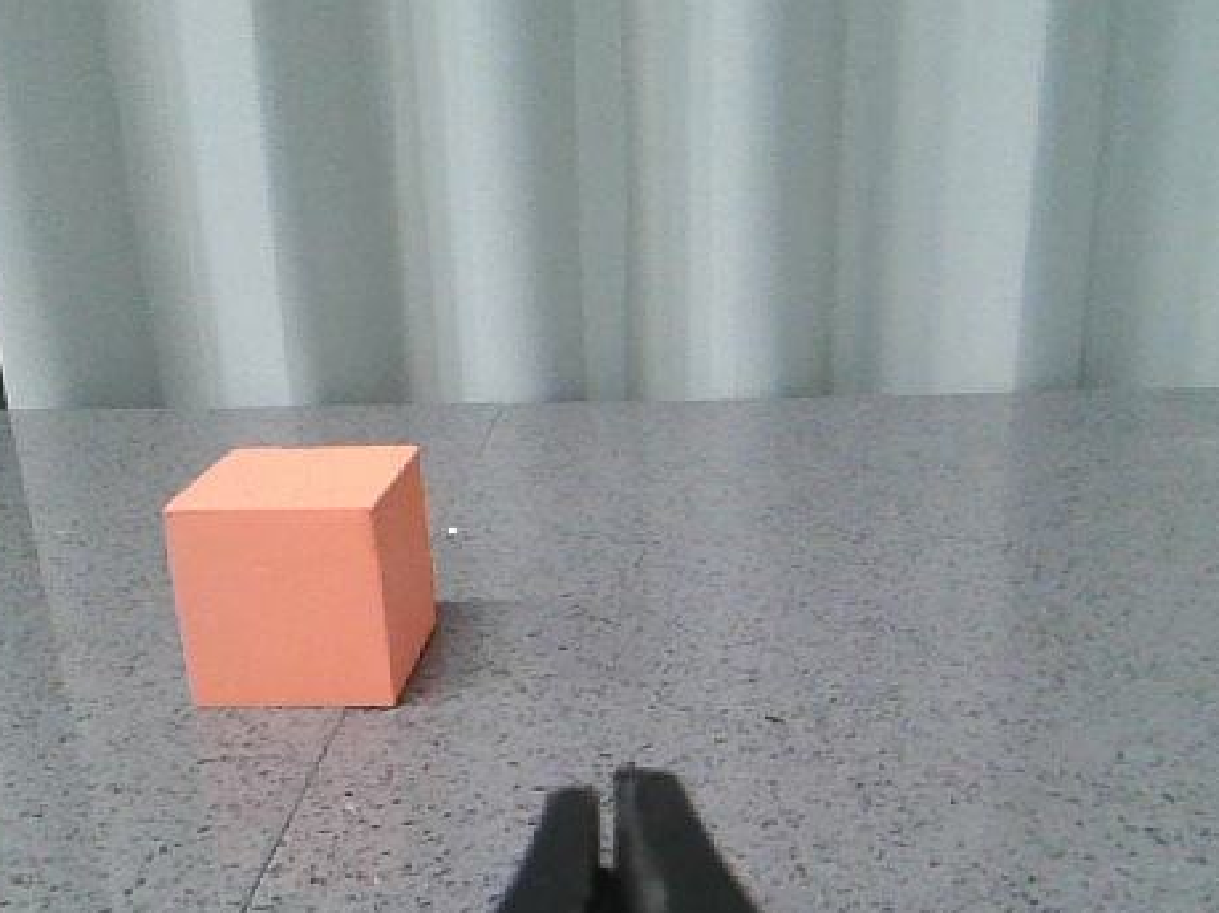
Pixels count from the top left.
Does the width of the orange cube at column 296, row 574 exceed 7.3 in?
No
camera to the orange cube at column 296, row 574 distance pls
37.0 cm
